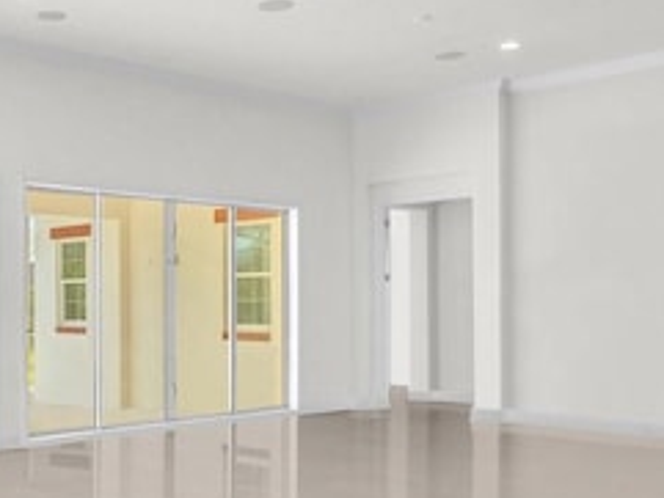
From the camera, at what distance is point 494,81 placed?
10793 mm

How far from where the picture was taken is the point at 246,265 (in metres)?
11.1

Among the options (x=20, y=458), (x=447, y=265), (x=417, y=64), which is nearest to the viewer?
(x=20, y=458)

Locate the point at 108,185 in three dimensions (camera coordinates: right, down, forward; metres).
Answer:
(-2.15, -0.61, 9.17)

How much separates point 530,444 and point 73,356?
4582 millimetres

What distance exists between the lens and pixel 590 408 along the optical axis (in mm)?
10258

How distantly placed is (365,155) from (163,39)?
384cm

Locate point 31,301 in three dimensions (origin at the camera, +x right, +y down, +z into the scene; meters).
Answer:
(-2.77, 0.48, 8.64)

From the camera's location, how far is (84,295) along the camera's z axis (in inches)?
393

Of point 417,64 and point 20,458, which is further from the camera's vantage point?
point 417,64

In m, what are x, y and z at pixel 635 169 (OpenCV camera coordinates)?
(2.83, -0.75, 10.11)

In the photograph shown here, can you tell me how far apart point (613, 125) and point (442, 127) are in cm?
181

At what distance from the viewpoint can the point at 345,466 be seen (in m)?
7.81

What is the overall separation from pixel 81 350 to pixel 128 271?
1042 millimetres

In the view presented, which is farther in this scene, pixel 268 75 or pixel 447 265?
pixel 447 265

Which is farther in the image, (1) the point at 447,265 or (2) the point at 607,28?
(1) the point at 447,265

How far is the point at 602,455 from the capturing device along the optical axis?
8.71 m

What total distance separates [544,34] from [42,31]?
4.37 metres

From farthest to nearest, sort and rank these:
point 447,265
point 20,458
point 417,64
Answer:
point 447,265 > point 417,64 > point 20,458

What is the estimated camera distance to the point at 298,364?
1108cm

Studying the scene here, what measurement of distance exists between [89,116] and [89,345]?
93.7 inches

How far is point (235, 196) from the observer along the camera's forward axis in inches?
414

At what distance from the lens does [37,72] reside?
856cm
